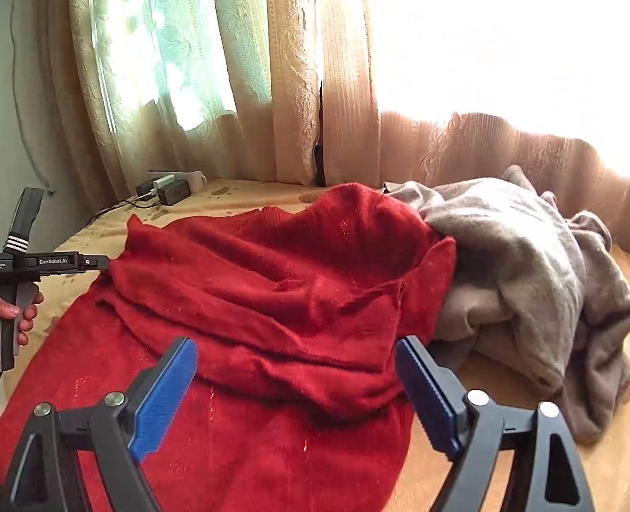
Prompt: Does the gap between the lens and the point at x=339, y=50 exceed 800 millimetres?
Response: No.

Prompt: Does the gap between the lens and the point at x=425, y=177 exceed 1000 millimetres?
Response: No.

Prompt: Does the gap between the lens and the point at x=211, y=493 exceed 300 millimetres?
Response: No.

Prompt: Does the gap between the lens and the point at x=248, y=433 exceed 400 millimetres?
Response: No.

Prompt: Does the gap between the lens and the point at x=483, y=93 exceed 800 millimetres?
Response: No.

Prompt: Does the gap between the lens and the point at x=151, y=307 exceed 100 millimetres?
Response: Yes.

